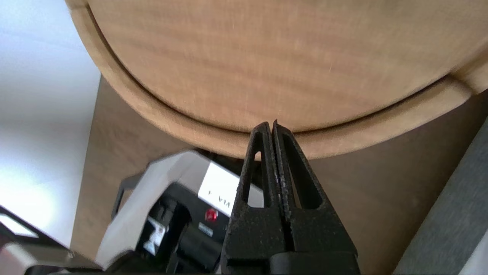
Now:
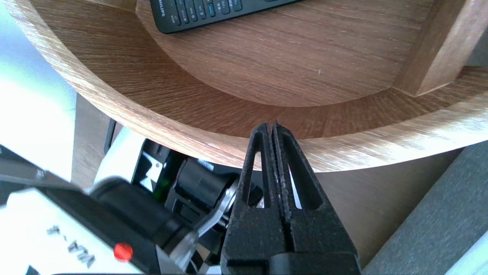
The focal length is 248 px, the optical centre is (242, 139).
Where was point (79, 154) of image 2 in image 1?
[82, 213]
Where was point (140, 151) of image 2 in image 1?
[146, 217]
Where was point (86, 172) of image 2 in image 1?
[88, 231]
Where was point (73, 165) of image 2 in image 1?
[75, 225]
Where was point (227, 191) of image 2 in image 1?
hidden
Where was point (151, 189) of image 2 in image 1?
[153, 253]
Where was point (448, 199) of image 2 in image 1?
[420, 259]
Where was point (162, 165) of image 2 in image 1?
[165, 229]
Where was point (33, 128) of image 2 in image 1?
[42, 191]
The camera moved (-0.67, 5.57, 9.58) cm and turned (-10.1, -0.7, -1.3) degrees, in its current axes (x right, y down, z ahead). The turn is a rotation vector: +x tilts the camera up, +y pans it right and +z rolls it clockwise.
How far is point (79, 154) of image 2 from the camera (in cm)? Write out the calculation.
In image 1: (82, 213)
Lens distortion: small
With the camera's turn undone = (82, 213) rotated by (10.1, 0.7, 1.3) degrees = (91, 164)
Shift in x = 91 - 79 = 12 px
Pixels from centre = 91 - 242 = -151 px
Depth = (focal length · move right - pixels from centre · move ahead) / shift = (248 · (-0.67) - (-151) · 9.58) / 12 = (-166.16 - (-1446.58)) / 12 = 1280.42 / 12 = 106.7 cm
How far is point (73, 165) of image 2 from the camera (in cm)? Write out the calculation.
In image 1: (75, 225)
Lens distortion: small
With the camera's turn undone = (75, 225) rotated by (10.1, 0.7, 1.3) degrees = (85, 174)
Shift in x = 85 - 73 = 12 px
Pixels from centre = 85 - 242 = -157 px
Depth = (focal length · move right - pixels from centre · move ahead) / shift = (248 · (-0.67) - (-157) · 9.58) / 12 = (-166.16 - (-1504.06)) / 12 = 1337.9 / 12 = 111.5 cm
